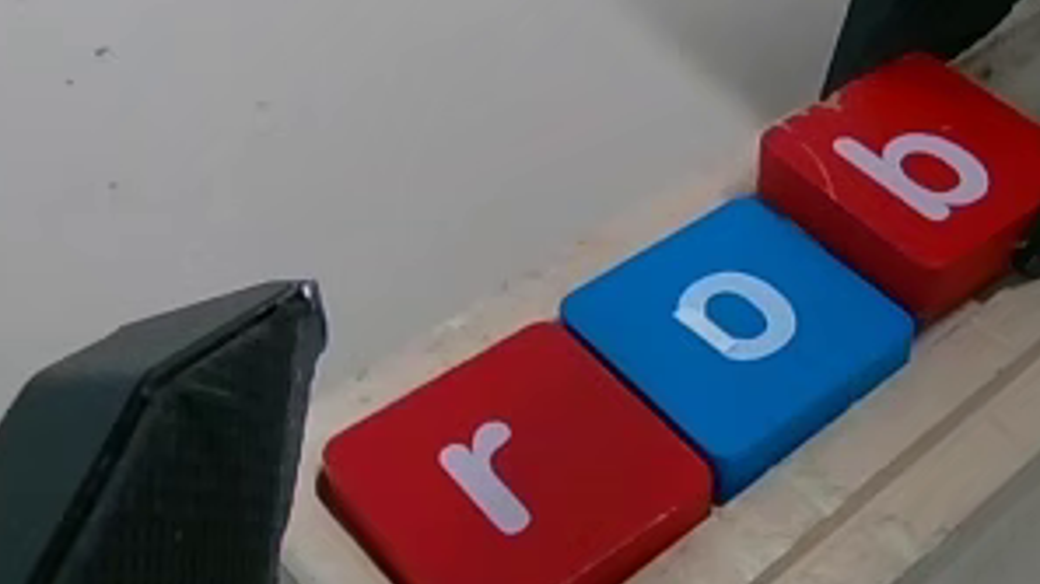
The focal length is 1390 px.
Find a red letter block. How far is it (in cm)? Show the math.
Location: (908, 173)
Opposite edges: (824, 101), (1015, 249)
Size in pixels = sqrt((1015 - 824)^2 + (249 - 101)^2) = 242 px
Actual size ≈ 3.2 cm
Depth = focal length * actual size / size in pixels = 1390 * 3.2 / 242 = 18.4 cm
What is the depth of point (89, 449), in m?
0.072
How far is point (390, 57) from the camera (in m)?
0.214
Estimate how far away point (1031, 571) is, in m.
0.147
